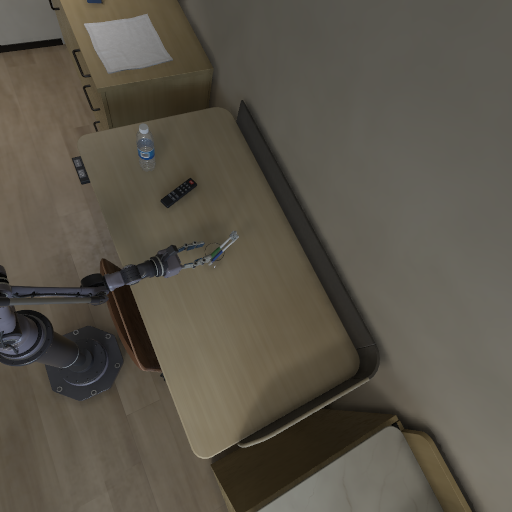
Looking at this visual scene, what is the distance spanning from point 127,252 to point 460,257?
3.490 feet

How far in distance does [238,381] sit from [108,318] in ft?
3.599

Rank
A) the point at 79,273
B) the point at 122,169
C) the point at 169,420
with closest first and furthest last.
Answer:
the point at 122,169 < the point at 169,420 < the point at 79,273

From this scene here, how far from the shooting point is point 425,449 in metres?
1.140

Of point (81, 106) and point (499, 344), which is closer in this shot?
point (499, 344)

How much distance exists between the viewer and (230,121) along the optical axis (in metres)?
1.631

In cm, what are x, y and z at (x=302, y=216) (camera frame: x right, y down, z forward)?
(18.1, -15.4, 139.2)

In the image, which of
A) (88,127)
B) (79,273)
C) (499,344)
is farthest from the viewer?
(88,127)

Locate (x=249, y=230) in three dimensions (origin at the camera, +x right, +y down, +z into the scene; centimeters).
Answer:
(-2.6, -10.4, 145.0)

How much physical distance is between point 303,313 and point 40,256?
1.591 meters

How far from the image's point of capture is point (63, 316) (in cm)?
196.2

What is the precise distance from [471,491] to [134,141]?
67.50 inches

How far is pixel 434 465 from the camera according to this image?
1126 mm

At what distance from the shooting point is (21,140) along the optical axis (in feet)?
7.489

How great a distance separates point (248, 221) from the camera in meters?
1.464

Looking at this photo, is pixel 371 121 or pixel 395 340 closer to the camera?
pixel 371 121

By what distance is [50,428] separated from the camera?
1.766m

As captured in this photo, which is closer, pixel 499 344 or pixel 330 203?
pixel 499 344

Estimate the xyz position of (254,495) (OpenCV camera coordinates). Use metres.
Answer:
(-0.005, 0.775, 1.154)

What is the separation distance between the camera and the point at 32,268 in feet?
6.621

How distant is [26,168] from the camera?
2.223 meters

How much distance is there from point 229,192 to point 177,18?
0.990 m

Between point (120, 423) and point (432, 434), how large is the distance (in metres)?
1.468
